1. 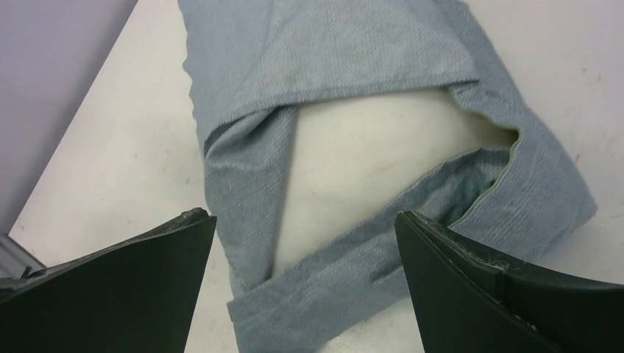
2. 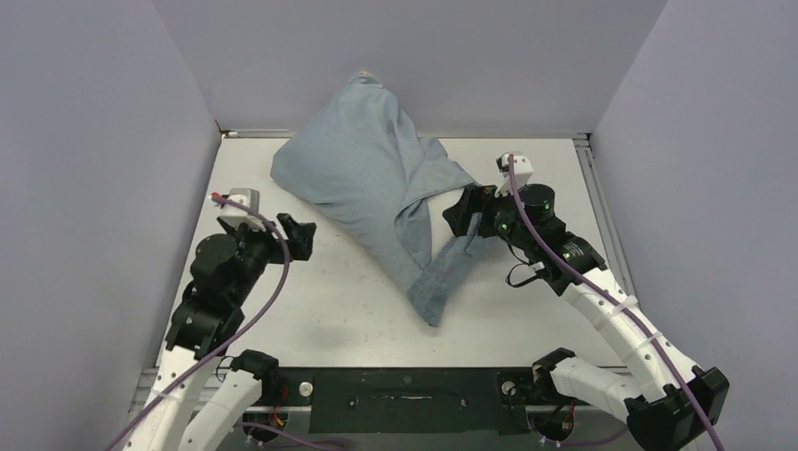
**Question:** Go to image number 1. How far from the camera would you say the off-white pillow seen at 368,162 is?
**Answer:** It's roughly 9 inches from the lens.

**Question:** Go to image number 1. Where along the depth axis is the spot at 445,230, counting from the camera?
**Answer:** It's roughly 4 inches from the lens.

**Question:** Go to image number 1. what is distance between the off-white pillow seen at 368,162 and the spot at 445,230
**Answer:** My estimate is 5 inches.

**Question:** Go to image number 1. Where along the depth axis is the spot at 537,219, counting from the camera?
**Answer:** Its depth is about 8 inches.

